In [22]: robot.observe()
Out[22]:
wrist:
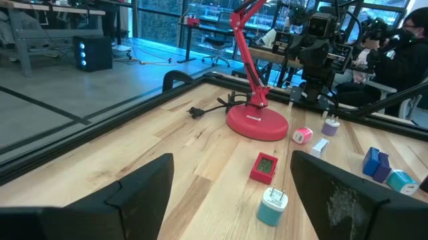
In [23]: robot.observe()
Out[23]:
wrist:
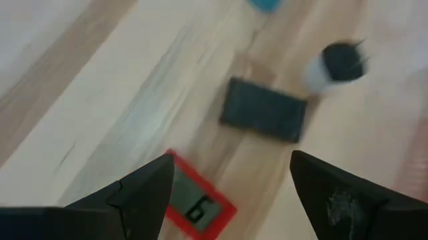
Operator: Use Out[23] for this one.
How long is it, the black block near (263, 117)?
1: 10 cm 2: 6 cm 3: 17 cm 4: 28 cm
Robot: 2
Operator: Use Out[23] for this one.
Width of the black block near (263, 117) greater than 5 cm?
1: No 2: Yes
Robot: 1
